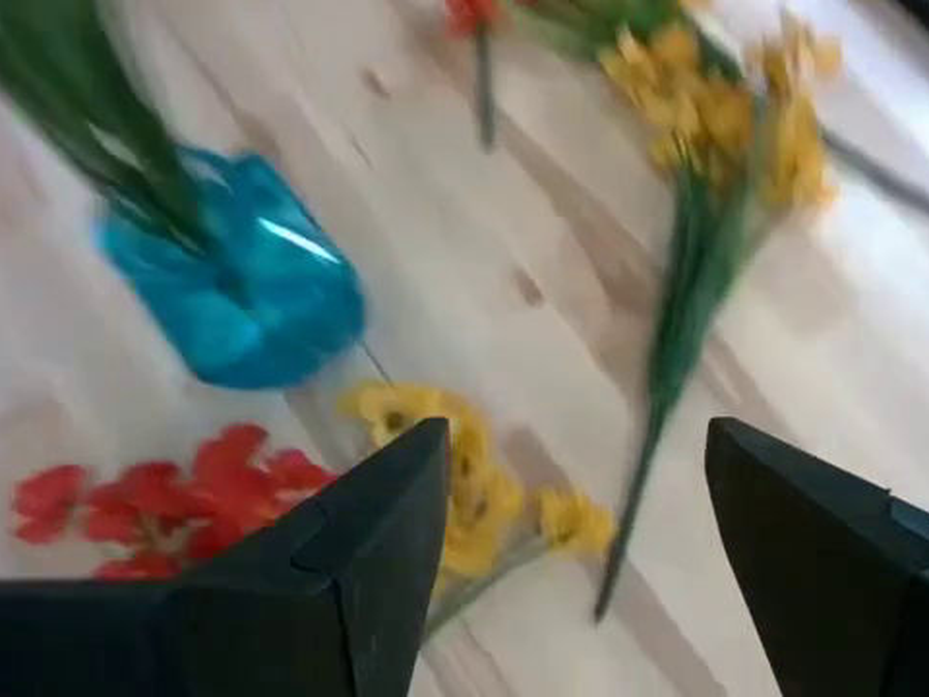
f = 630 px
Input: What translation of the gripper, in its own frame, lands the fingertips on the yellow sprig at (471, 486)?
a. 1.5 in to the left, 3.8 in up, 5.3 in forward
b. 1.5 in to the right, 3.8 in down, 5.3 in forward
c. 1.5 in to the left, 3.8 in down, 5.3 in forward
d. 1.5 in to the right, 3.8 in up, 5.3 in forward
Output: c
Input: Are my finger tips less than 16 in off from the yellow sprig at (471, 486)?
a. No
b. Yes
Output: b
